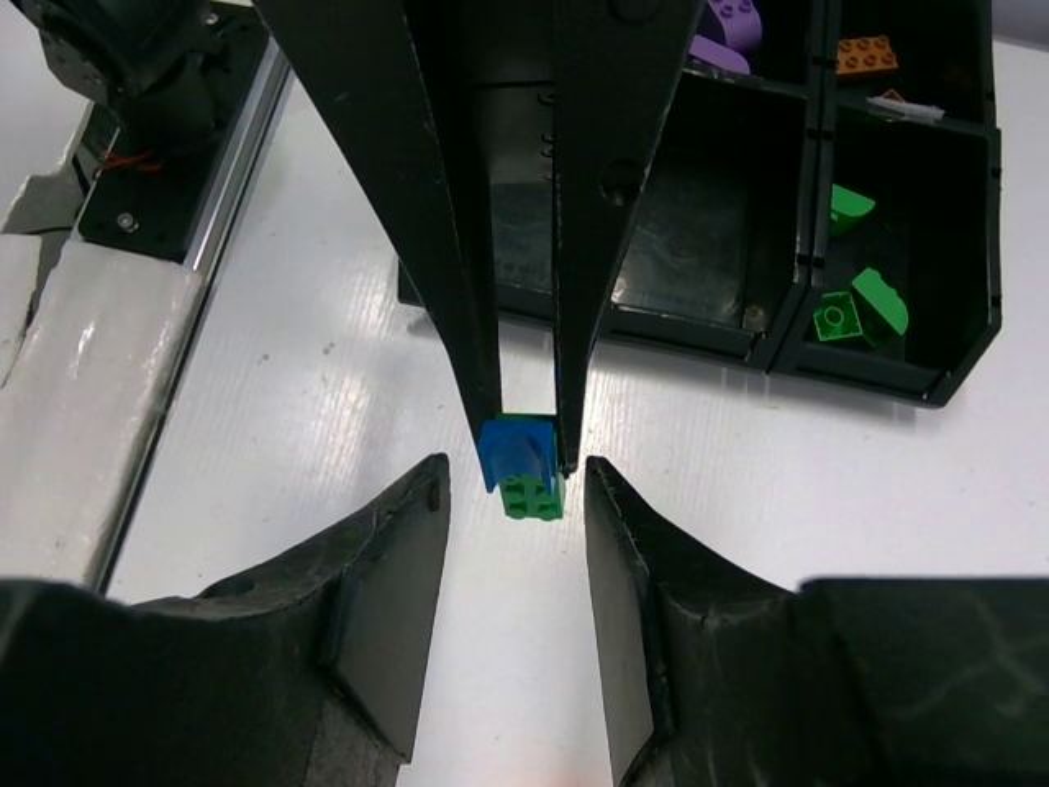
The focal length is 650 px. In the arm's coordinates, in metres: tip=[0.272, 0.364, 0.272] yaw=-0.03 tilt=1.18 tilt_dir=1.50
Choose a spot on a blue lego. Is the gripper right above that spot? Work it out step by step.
Blue lego: pixel (518, 443)
Where the gripper would land: (513, 469)
Offset right in the image ≈ 0.001 m
Offset up in the image ≈ 0.005 m
Image right, in the arm's axes = (cos(yaw), sin(yaw)) = (cos(-0.03), sin(-0.03)) = (1.000, -0.030)
Image up, in the arm's axes = (-sin(yaw), cos(yaw)) = (0.030, 1.000)
Move = offset right * image right + offset up * image up = 0.001 * (1.000, -0.030) + 0.005 * (0.030, 1.000) = (0.001, 0.005) m
Goal = tip + move = (0.272, 0.364) + (0.001, 0.005) = (0.273, 0.369) m
Distance to move = sqrt(0.001^2 + 0.005^2) = 0.005 m
Lined up (within 0.02 m)? 0.005 < 0.02, so yes
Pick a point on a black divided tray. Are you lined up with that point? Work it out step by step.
Black divided tray: pixel (733, 261)
Where the gripper would land: (513, 469)
Offset right in the image ≈ 0.169 m
Offset up in the image ≈ 0.197 m
Image right, in the arm's axes = (cos(yaw), sin(yaw)) = (cos(-0.03), sin(-0.03)) = (1.000, -0.030)
Image up, in the arm's axes = (-sin(yaw), cos(yaw)) = (0.030, 1.000)
Move = offset right * image right + offset up * image up = 0.169 * (1.000, -0.030) + 0.197 * (0.030, 1.000) = (0.175, 0.192) m
Goal = tip + move = (0.272, 0.364) + (0.175, 0.192) = (0.447, 0.556) m
Distance to move = sqrt(0.175^2 + 0.192^2) = 0.260 m
Lined up (within 0.02 m)? 0.260 >= 0.02, so no
